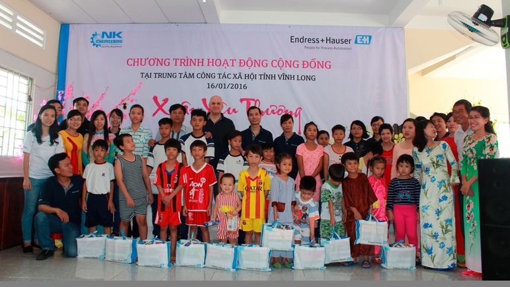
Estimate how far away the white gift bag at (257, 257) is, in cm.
276.8
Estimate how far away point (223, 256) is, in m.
2.79
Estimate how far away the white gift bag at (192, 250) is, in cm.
286.7
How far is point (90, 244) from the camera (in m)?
3.13
